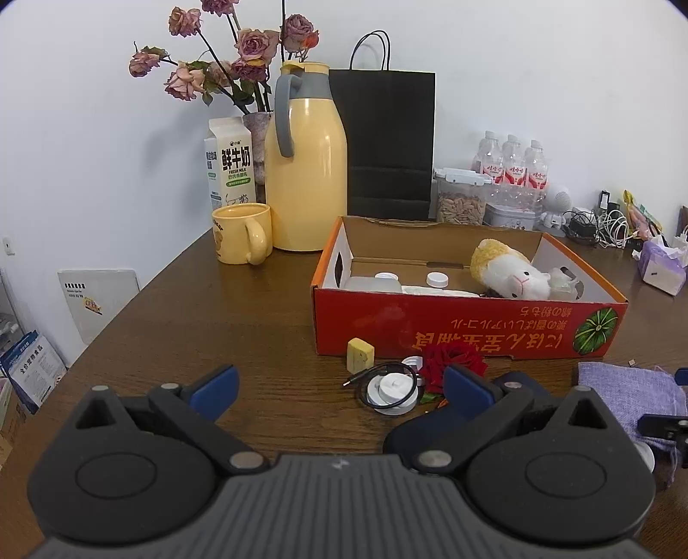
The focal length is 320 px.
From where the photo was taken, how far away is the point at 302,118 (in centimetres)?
43.2

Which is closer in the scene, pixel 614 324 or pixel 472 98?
pixel 614 324

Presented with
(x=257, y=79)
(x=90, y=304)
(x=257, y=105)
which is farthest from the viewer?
(x=90, y=304)

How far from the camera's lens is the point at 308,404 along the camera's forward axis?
9.50 inches

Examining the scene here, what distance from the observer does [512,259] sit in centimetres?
33.2

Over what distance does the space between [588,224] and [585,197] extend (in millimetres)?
112

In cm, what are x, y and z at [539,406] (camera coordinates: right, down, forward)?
(6.0, 3.6, 7.9)

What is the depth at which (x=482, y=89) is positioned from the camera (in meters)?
0.591

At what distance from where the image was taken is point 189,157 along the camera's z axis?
27.23 inches

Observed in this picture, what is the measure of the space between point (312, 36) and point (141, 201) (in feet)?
2.084

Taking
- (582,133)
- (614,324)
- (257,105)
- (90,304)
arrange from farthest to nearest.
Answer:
(90,304), (582,133), (257,105), (614,324)

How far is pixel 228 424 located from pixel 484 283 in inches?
12.32

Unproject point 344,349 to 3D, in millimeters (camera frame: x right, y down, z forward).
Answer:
(2, 55, 286)

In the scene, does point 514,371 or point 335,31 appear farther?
point 335,31

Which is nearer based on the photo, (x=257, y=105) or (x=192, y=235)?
(x=257, y=105)

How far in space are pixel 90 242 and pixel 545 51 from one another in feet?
4.669

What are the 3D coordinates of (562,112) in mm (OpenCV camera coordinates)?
(566, -449, 588)

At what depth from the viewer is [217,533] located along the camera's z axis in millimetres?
38

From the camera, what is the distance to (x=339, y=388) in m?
0.258

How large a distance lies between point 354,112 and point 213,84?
0.917ft

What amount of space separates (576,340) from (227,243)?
47.5cm

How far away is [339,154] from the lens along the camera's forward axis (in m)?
0.482

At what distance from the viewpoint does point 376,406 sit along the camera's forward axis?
0.734ft
